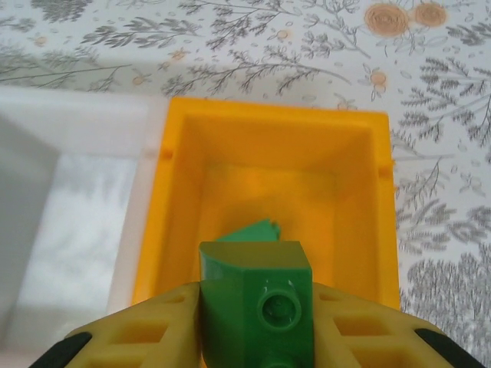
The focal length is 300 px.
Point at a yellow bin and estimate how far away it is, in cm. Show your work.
Position in the image: (276, 115)
Opposite edges: (150, 200), (394, 204)
Span in the image = √((394 - 150)² + (204 - 200)²) = 244 px
Real span ≈ 12.0 cm
Distance = focal length × real span / span in the image = 300 × 12.0 / 244 = 14.8 cm
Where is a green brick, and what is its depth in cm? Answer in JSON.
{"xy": [257, 303], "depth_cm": 6.6}
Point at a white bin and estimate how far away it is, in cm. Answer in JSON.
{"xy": [77, 115], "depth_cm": 17.6}
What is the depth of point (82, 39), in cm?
27.7
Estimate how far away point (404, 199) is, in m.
0.225
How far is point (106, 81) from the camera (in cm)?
26.3
